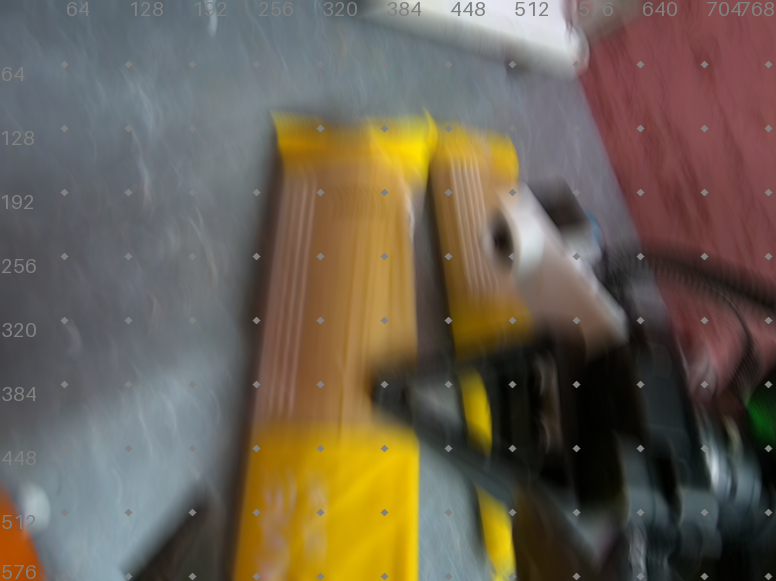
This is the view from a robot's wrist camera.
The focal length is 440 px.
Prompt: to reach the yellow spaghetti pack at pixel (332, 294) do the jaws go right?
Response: No.

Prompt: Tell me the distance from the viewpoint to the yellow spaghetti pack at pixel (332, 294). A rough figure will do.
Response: Looks like 20cm.

